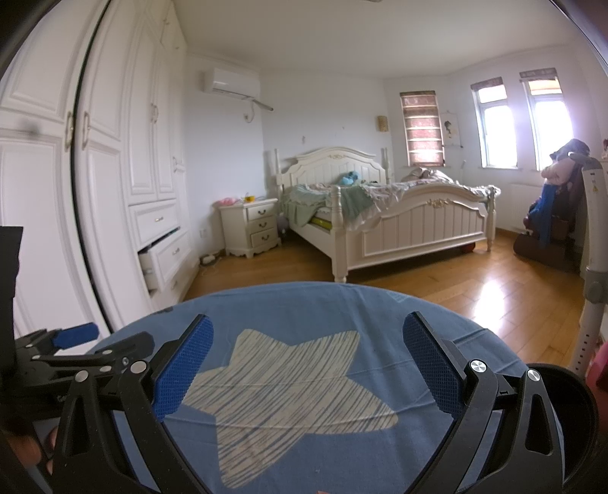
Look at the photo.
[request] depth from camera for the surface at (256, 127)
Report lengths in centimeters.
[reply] 294.6 cm.
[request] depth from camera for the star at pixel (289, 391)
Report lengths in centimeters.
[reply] 19.8 cm.
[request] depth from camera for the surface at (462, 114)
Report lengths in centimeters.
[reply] 266.3 cm.
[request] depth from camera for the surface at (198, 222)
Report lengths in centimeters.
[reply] 241.9 cm.
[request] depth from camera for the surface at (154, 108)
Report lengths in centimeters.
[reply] 110.7 cm.
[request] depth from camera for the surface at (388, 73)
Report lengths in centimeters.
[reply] 298.4 cm.
